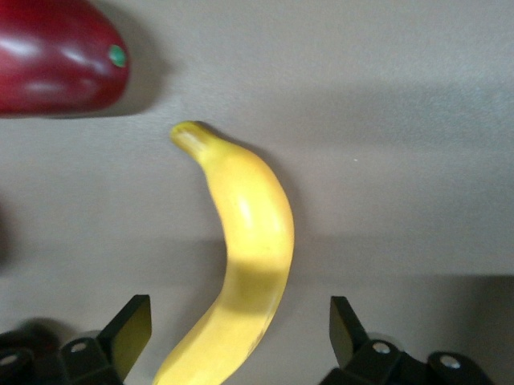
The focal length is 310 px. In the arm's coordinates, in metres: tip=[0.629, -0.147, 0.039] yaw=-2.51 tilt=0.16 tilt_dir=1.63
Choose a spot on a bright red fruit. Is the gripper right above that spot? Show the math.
Bright red fruit: pixel (65, 55)
Where the gripper would land: (241, 307)
Offset right in the picture: about -0.071 m
Offset up in the picture: about 0.129 m
Picture right, in the arm's axes = (cos(yaw), sin(yaw)) = (cos(-2.51), sin(-2.51)) = (-0.807, -0.590)
Picture up, in the arm's axes = (-sin(yaw), cos(yaw)) = (0.590, -0.807)
Move = offset right * picture right + offset up * picture up = -0.071 * (-0.807, -0.590) + 0.129 * (0.590, -0.807) = (0.133, -0.062) m
Goal = tip + move = (0.629, -0.147) + (0.133, -0.062) = (0.762, -0.209) m
Length of the move = sqrt(0.133^2 + (-0.062)^2) = 0.147 m
Lined up (within 0.02 m)? 0.147 >= 0.02, so no
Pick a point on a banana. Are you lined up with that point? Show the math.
Banana: pixel (246, 192)
Where the gripper would land: (241, 307)
Offset right in the picture: about 0.004 m
Offset up in the picture: about 0.063 m
Picture right, in the arm's axes = (cos(yaw), sin(yaw)) = (cos(-2.51), sin(-2.51)) = (-0.807, -0.590)
Picture up, in the arm's axes = (-sin(yaw), cos(yaw)) = (0.590, -0.807)
Move = offset right * picture right + offset up * picture up = 0.004 * (-0.807, -0.590) + 0.063 * (0.590, -0.807) = (0.034, -0.053) m
Goal = tip + move = (0.629, -0.147) + (0.034, -0.053) = (0.663, -0.200) m
Length of the move = sqrt(0.034^2 + (-0.053)^2) = 0.063 m
Lined up (within 0.02 m)? 0.063 >= 0.02, so no
